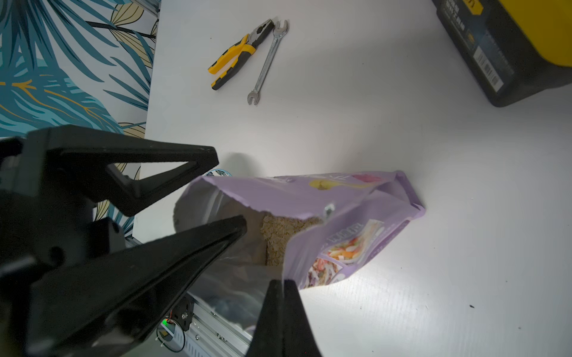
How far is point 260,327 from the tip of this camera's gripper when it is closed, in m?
0.030

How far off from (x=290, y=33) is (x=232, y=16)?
6.76 inches

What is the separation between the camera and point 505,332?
20.5cm

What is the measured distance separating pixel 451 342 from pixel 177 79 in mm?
705

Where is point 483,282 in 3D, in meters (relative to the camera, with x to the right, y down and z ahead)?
(0.217, 0.107, 0.214)

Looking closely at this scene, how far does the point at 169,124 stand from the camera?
554mm

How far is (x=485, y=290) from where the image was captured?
0.702ft

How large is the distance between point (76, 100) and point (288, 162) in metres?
0.631

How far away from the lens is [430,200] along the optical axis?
0.242 metres

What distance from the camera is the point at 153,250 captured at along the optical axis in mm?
84

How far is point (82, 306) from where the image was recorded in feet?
0.217

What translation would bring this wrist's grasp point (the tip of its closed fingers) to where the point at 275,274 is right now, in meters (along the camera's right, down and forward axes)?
(-0.005, 0.017, 0.051)

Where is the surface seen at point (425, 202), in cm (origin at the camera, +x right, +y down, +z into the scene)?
(17.5, 3.1, 24.4)

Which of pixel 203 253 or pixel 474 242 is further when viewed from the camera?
pixel 474 242

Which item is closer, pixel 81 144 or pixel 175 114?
pixel 81 144

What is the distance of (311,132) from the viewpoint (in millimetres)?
328

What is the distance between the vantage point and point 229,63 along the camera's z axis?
16.98 inches

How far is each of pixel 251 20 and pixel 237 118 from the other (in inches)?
7.37

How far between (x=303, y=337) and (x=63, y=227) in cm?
11.2

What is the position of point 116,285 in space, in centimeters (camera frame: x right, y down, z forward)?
(-6.0, 3.7, 7.3)

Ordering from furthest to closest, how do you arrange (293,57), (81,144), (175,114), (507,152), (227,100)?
1. (175,114)
2. (227,100)
3. (293,57)
4. (507,152)
5. (81,144)

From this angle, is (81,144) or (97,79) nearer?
(81,144)

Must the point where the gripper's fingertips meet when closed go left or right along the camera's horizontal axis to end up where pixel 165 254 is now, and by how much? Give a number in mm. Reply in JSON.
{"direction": "left", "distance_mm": 50}

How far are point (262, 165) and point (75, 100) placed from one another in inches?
22.75

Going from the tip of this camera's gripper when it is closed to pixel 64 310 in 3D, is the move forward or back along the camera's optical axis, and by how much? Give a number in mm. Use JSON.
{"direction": "back", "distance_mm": 31}

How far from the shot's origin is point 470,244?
0.727ft

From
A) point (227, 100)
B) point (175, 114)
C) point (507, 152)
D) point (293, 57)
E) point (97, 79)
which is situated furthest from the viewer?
point (97, 79)
